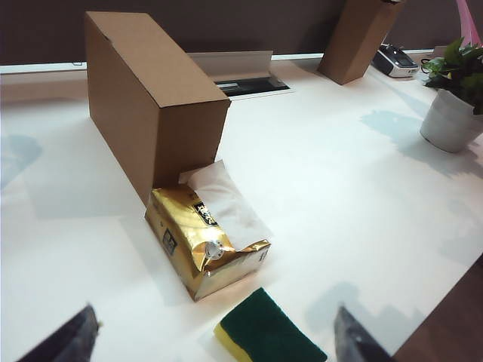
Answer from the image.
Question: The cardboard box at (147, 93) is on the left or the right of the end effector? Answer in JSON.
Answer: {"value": "left"}

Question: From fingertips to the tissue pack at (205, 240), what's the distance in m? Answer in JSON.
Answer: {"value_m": 0.293}

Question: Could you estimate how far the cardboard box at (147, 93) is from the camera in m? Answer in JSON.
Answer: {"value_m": 0.370}

